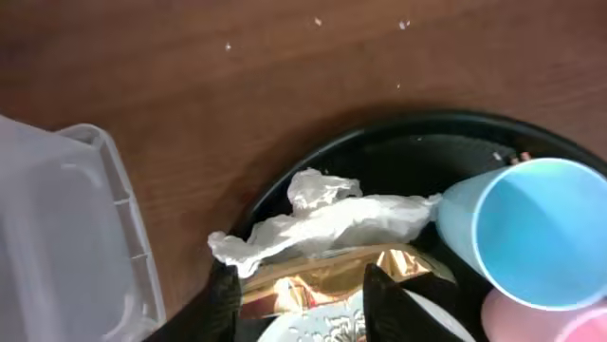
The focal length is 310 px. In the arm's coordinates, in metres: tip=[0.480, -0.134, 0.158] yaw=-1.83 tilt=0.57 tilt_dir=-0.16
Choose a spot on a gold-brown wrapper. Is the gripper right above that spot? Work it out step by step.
Gold-brown wrapper: at (300, 284)
Going straight down, the gripper lands at: (313, 241)
Offset right in the picture ≈ -0.008 m
Offset up in the picture ≈ -0.025 m
Picture right, in the arm's axes = (cos(yaw), sin(yaw)) = (cos(-1.83), sin(-1.83)) = (-0.256, -0.967)
Picture up, in the arm's axes = (-sin(yaw), cos(yaw)) = (0.967, -0.256)
Move = offset right · picture right + offset up · picture up = -0.008 · (-0.256, -0.967) + (-0.025) · (0.967, -0.256) = (-0.022, 0.014) m
New position = tip + move = (0.480, -0.134) + (-0.022, 0.014) = (0.458, -0.120) m
Distance to move = √((-0.022)² + 0.014²) = 0.026 m
Lined up (within 0.02 m)? 0.026 ≥ 0.02, so no
